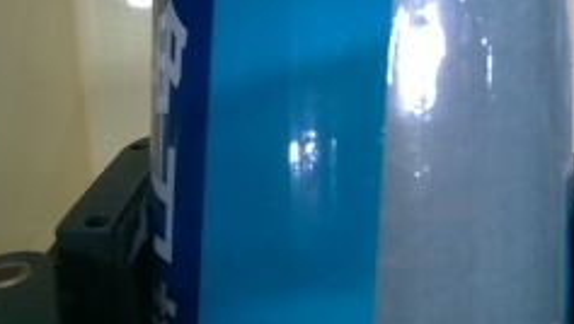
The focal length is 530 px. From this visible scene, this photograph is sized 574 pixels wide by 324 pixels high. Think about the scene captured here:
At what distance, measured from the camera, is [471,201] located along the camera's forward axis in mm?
62

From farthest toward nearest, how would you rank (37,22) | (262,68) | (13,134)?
(37,22)
(13,134)
(262,68)

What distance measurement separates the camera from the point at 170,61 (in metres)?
0.063

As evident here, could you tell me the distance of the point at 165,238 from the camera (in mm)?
68

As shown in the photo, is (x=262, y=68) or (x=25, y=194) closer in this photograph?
(x=262, y=68)

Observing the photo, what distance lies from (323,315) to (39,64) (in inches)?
8.20

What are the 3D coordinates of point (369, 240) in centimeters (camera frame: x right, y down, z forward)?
(0.9, 0.9, 6.1)

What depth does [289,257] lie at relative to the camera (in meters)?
0.062

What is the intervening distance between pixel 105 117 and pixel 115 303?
0.776 feet

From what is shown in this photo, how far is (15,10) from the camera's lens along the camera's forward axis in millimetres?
207

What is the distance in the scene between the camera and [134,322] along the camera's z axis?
74 millimetres

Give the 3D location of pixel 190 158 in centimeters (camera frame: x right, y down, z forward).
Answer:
(-1.2, 0.0, 6.3)

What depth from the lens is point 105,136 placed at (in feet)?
0.959

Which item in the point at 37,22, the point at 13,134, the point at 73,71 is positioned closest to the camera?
the point at 13,134

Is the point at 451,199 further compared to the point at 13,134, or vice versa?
the point at 13,134

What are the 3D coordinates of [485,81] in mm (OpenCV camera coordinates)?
(23, -10, 61)

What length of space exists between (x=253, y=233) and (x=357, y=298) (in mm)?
14

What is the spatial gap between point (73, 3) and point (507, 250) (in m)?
0.270

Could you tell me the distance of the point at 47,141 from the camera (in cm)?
22.9

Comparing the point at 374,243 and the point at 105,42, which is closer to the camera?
the point at 374,243

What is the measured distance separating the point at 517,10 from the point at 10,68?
191 mm

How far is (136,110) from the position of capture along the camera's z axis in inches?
11.57
